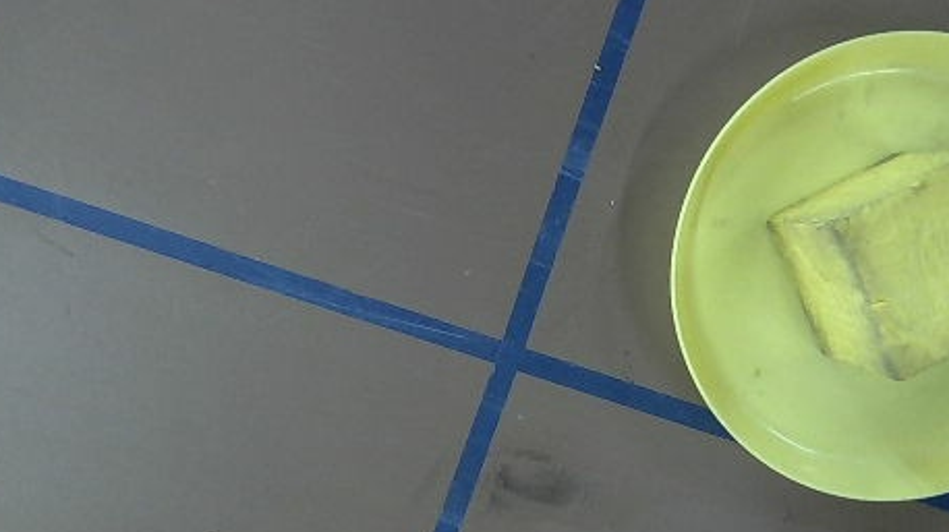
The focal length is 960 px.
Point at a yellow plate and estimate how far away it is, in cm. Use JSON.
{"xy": [852, 433], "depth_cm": 39.7}
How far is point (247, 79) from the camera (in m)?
0.373
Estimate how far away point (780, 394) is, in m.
0.395
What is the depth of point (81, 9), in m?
0.367
